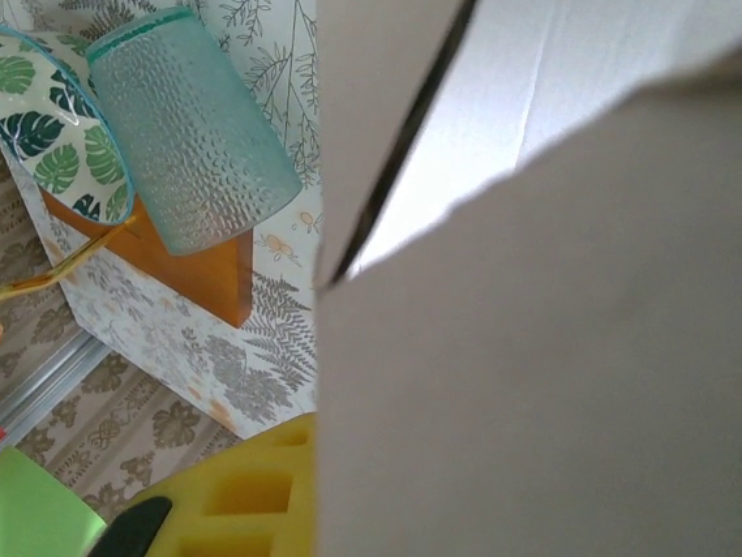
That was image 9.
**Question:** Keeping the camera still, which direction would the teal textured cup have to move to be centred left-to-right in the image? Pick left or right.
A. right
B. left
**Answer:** A

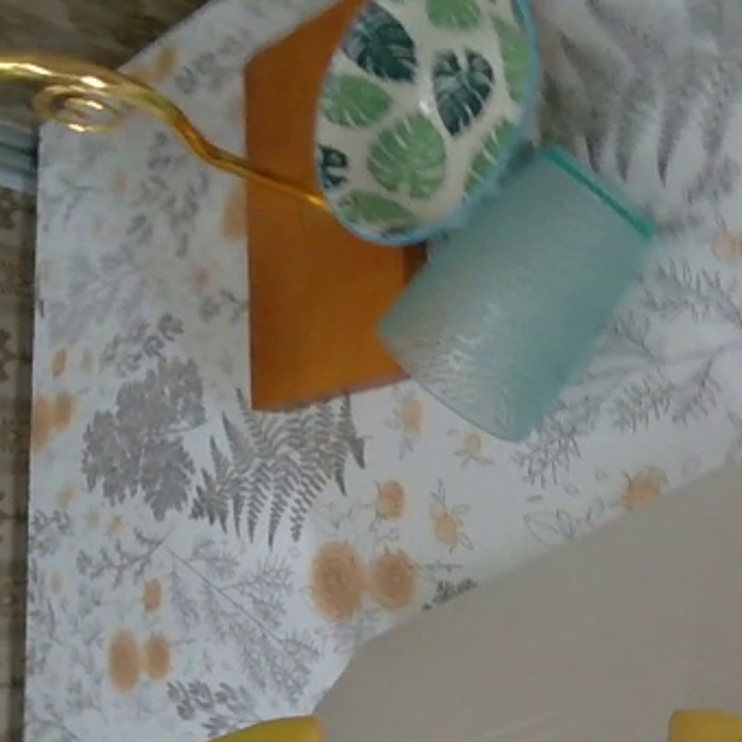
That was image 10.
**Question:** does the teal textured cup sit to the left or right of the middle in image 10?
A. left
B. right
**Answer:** B

